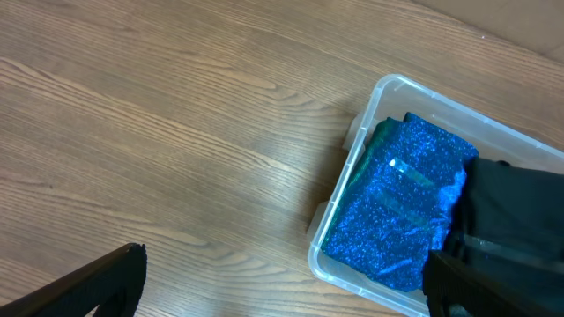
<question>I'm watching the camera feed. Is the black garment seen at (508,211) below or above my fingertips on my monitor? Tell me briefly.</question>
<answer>In the photo, the black garment seen at (508,211) is above the fingertips.</answer>
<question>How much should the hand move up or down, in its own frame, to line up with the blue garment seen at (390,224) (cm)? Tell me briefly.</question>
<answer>You'd move 16.1 cm down.</answer>
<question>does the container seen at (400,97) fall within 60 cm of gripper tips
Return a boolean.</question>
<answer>True</answer>
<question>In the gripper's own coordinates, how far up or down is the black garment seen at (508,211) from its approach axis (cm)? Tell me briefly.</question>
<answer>It's 14.6 cm down.</answer>
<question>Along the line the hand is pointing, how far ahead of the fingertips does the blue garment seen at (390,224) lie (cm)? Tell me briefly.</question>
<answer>Roughly 21.9 cm ahead of the tips.</answer>
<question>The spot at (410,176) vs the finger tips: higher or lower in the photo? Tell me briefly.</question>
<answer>In the photo, the spot at (410,176) appears higher than the finger tips.</answer>
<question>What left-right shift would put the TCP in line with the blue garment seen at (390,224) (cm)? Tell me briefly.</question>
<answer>Looks like 13.5 cm right.</answer>
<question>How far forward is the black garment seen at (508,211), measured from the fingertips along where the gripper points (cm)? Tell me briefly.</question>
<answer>22.4 cm along the approach axis.</answer>
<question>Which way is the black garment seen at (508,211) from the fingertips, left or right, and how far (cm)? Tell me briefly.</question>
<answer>About 28.5 cm right, I think.</answer>
